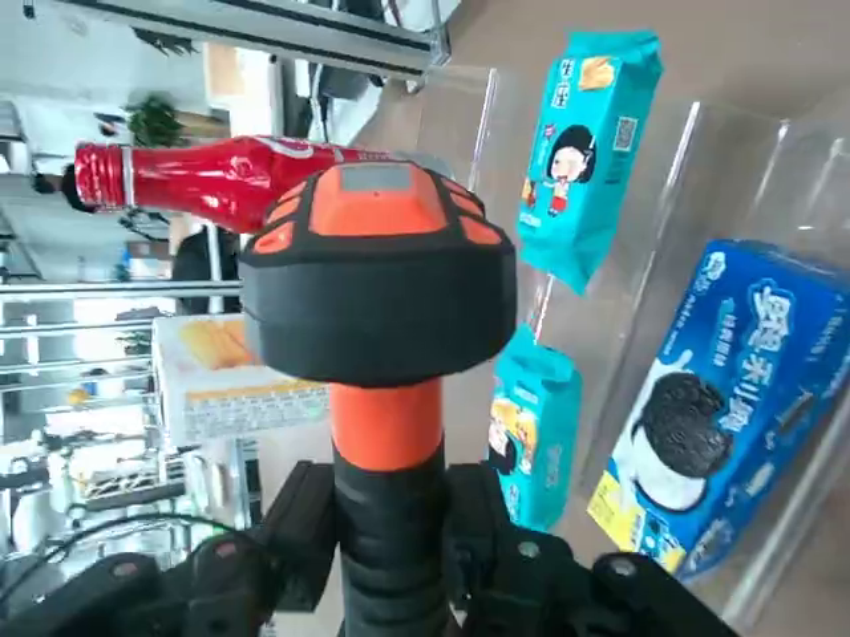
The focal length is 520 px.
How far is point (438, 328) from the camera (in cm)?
8.6
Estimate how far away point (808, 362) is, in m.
0.209
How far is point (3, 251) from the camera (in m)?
5.128
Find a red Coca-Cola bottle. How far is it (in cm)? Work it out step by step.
Position in the image: (226, 182)
Endpoints: (237, 137), (237, 231)
Span in the image = 231 − 137 = 94 px
Actual span ≈ 4.6 cm
Depth = focal length × actual span / span in the image = 520 × 4.6 / 94 = 25.4 cm
